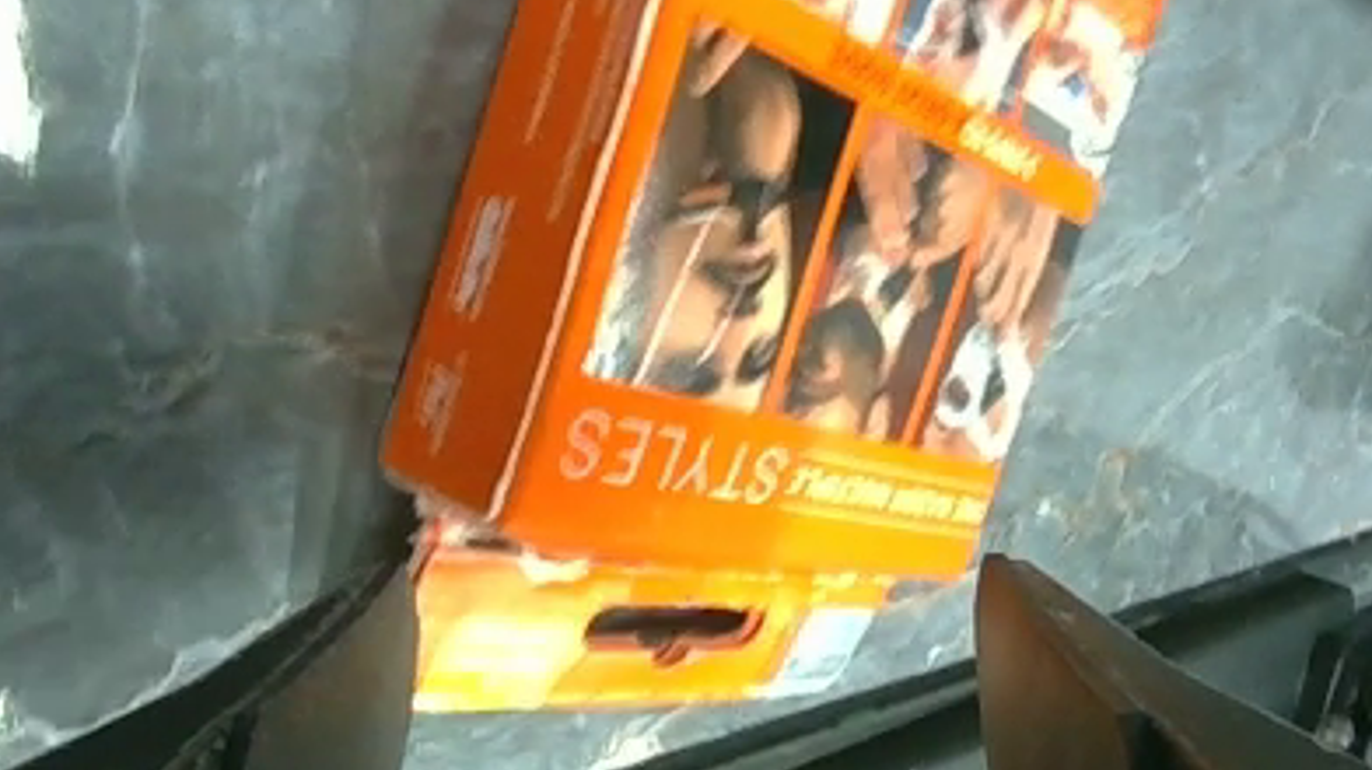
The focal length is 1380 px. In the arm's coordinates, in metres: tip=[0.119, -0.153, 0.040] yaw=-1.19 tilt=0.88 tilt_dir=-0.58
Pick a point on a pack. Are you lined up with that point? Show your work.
Pack: at (866, 106)
Where the gripper would land, going straight down: (609, 553)
Gap right in the picture ≈ 0.043 m
Gap up in the picture ≈ 0.045 m
Picture right, in the arm's axes = (cos(yaw), sin(yaw)) = (cos(-1.19), sin(-1.19)) = (0.372, -0.928)
Picture up, in the arm's axes = (-sin(yaw), cos(yaw)) = (0.928, 0.372)
Move = gap right × picture right + gap up × picture up = 0.043 × (0.372, -0.928) + 0.045 × (0.928, 0.372) = (0.058, -0.023) m
Goal = tip + move = (0.119, -0.153) + (0.058, -0.023) = (0.177, -0.176) m
Distance to move = √(0.058² + (-0.023)²) = 0.062 m
Lined up (within 0.02 m)? 0.062 ≥ 0.02, so no
